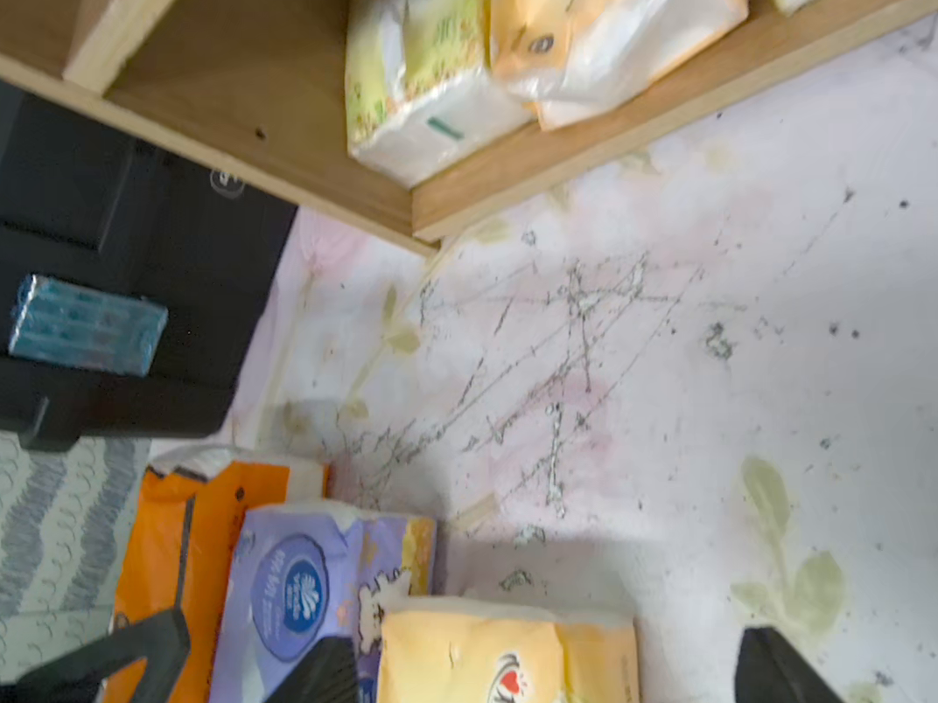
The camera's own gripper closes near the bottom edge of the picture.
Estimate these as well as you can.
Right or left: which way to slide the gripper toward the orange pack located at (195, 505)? left
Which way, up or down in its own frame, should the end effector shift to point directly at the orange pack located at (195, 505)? down
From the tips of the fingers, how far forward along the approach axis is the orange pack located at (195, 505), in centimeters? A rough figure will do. 16
